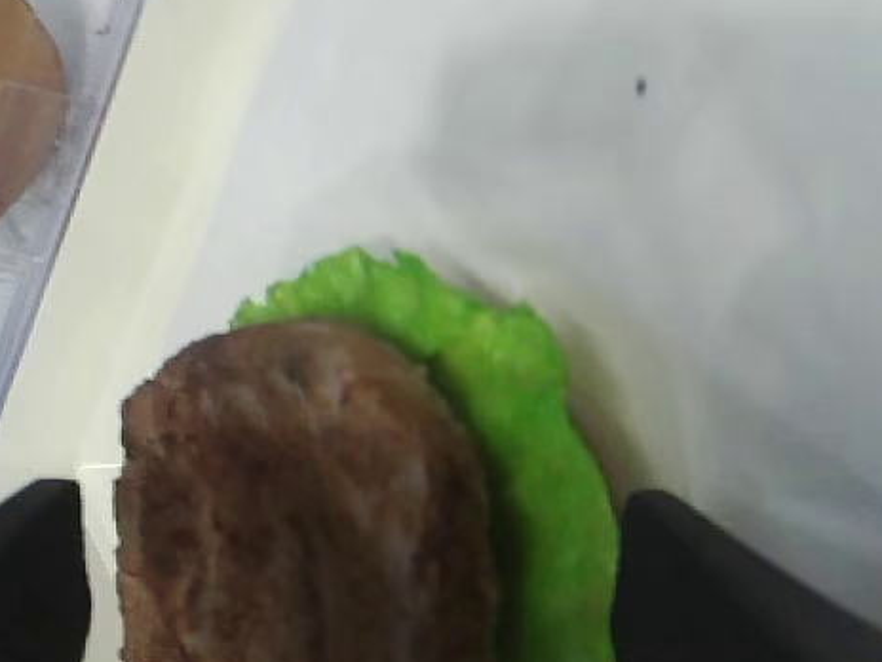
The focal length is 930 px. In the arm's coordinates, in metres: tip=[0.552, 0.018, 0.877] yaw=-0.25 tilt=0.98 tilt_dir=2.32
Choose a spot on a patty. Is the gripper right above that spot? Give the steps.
Patty: pixel (310, 592)
Spot straight below the gripper: (468, 521)
Offset right in the picture: about -0.029 m
Offset up in the picture: about -0.013 m
Picture right, in the arm's axes = (cos(yaw), sin(yaw)) = (cos(-0.25), sin(-0.25)) = (0.969, -0.247)
Picture up, in the arm's axes = (-sin(yaw), cos(yaw)) = (0.247, 0.969)
Move = offset right * picture right + offset up * picture up = -0.029 * (0.969, -0.247) + (-0.013) * (0.247, 0.969) = (-0.031, -0.005) m
New position = tip + move = (0.552, 0.018) + (-0.031, -0.005) = (0.521, 0.013) m
Distance to move = sqrt((-0.031)^2 + (-0.005)^2) = 0.031 m
Lined up (within 0.02 m)? 0.031 >= 0.02, so no
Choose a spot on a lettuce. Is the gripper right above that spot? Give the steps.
Lettuce: pixel (497, 360)
Spot straight below the gripper: (468, 521)
Offset right in the picture: about -0.005 m, after correcting for the viewing angle (in raw pixels, the point is right of the landing spot)
Offset up in the picture: about 0.024 m
Picture right, in the arm's axes = (cos(yaw), sin(yaw)) = (cos(-0.25), sin(-0.25)) = (0.969, -0.247)
Picture up, in the arm's axes = (-sin(yaw), cos(yaw)) = (0.247, 0.969)
Move = offset right * picture right + offset up * picture up = -0.005 * (0.969, -0.247) + 0.024 * (0.247, 0.969) = (0.001, 0.024) m
New position = tip + move = (0.552, 0.018) + (0.001, 0.024) = (0.553, 0.042) m
Distance to move = sqrt(0.001^2 + 0.024^2) = 0.024 m
Lined up (within 0.02 m)? 0.024 >= 0.02, so no
